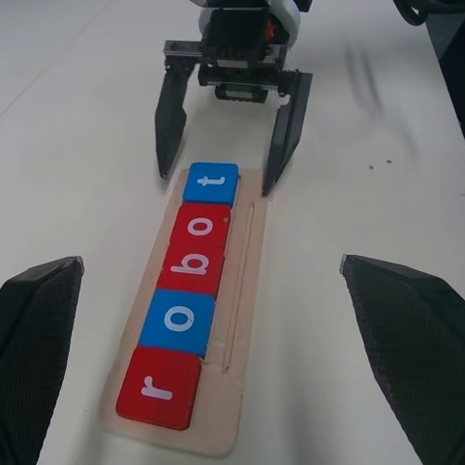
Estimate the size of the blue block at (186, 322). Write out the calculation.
Real size ~ 3.1 cm
Opposite edges: (147, 315), (210, 327)
Size in the image = sqrt((210 - 147)**2 + (327 - 315)**2) = 64 px
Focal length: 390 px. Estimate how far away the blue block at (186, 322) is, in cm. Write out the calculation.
Distance from the camera = focal length * real size / size in the image = 390 * 3.1 / 64 = 18.9 cm
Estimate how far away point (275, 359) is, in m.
0.170
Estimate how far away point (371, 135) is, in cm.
26.0
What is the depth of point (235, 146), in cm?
27.3
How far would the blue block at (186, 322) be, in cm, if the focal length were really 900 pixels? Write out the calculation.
Distance from the camera = focal length * real size / size in the image = 900 * 3.1 / 64 = 43.6 cm
